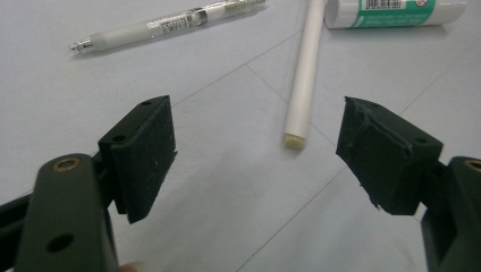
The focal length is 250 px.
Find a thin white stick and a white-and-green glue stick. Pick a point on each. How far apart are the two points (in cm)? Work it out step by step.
Thin white stick: pixel (304, 73), depth ≈ 16.2 cm
White-and-green glue stick: pixel (394, 13), depth ≈ 17.6 cm
Gap in the image plane ≈ 8.3 cm
Depth gap = 17.6 - 16.2 = 1.4 cm
Straight-line distance = √(gap in the image plane² + depth gap²) = √(8.3² + 1.4²) = 8.4 cm
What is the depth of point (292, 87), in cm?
16.1
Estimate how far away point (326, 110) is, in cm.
15.3
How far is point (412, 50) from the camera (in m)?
0.18
